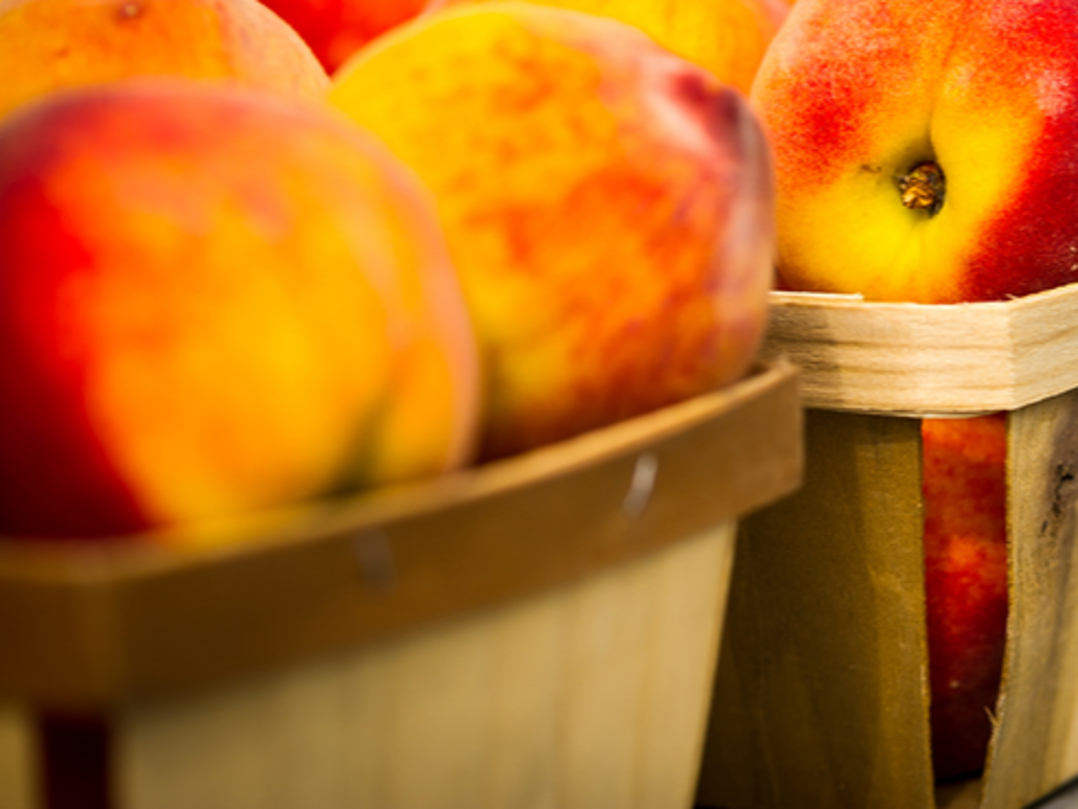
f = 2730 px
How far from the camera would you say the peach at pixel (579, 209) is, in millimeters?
399 mm

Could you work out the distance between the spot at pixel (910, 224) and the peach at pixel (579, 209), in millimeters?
85 mm

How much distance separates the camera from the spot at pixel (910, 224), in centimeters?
46.8 cm

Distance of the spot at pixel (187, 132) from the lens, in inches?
14.7 in

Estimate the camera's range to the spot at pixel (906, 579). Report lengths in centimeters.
45.4 cm

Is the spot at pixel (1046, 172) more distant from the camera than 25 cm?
yes

